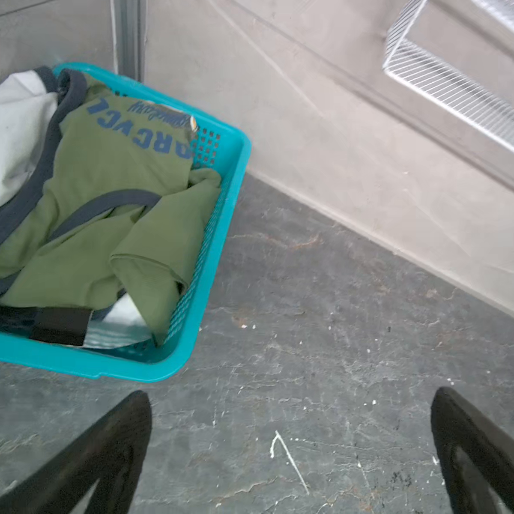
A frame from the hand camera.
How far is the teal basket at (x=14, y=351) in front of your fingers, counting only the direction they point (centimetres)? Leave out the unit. 9.4
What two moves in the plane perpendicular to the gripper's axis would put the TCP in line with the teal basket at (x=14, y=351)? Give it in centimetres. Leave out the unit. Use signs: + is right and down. [-20.2, 6.9]
